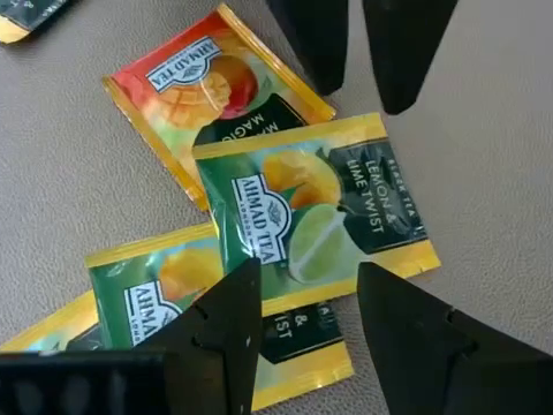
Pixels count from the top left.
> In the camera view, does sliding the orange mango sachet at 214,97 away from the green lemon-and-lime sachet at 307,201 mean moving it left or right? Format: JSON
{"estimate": "left"}
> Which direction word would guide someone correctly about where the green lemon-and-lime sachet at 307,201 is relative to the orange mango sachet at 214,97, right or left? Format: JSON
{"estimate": "right"}
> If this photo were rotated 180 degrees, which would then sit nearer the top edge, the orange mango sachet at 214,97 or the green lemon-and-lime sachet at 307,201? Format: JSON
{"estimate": "the green lemon-and-lime sachet"}
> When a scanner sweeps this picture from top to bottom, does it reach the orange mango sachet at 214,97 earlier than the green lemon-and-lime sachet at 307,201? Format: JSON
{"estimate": "yes"}
